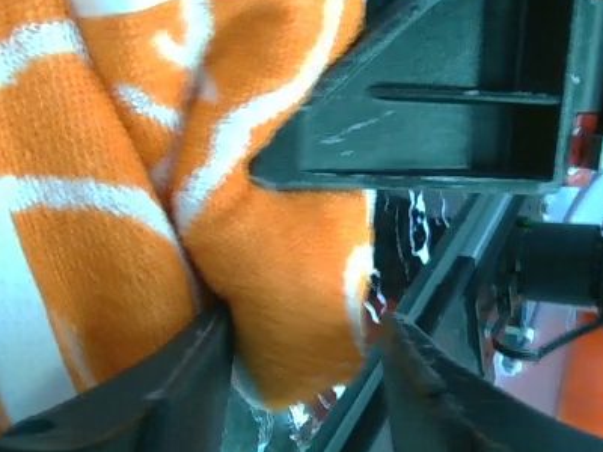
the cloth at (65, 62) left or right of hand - Left
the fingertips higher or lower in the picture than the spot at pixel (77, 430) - Higher
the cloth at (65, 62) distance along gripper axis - 16mm
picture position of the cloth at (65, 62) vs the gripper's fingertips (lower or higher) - Higher
